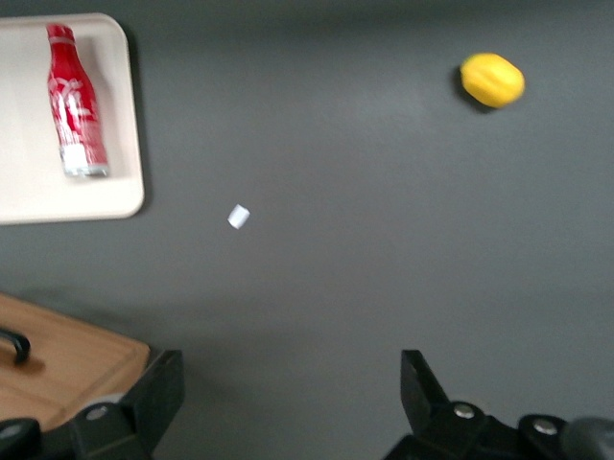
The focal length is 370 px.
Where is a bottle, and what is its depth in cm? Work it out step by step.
Position in the image: (71, 90)
Edge pixels: (58, 24), (87, 176)
Size in pixels = √((87 − 58)² + (176 − 24)²) = 155 px
Actual size ≈ 19.0 cm
Depth = focal length × actual size / size in pixels = 370 × 19.0 / 155 = 45.4 cm
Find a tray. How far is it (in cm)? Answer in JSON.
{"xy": [36, 194], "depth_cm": 52.3}
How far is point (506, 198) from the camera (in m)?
0.528
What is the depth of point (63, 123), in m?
0.468
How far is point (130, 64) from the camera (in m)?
0.504
